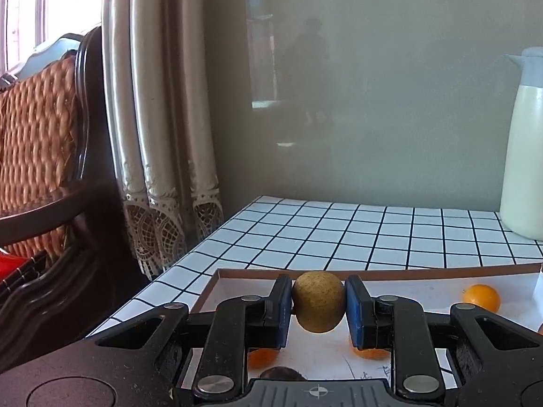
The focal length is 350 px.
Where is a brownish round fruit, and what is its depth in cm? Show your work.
Position in the image: (317, 290)
Opposite edges: (318, 271), (318, 332)
Size in pixels = 332 - 271 = 61 px
Physical size ≈ 2.5 cm
Distance = focal length * physical size / size in pixels = 350 * 2.5 / 61 = 14.3 cm
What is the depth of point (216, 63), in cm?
63.1
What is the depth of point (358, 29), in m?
0.54
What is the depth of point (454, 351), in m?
0.09
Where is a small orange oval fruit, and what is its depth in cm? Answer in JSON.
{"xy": [481, 295], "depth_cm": 28.9}
